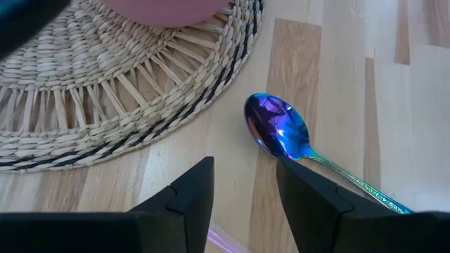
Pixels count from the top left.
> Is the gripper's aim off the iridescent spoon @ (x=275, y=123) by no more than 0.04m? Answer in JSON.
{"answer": true}
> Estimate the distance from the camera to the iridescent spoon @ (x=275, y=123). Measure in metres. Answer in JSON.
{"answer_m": 0.168}
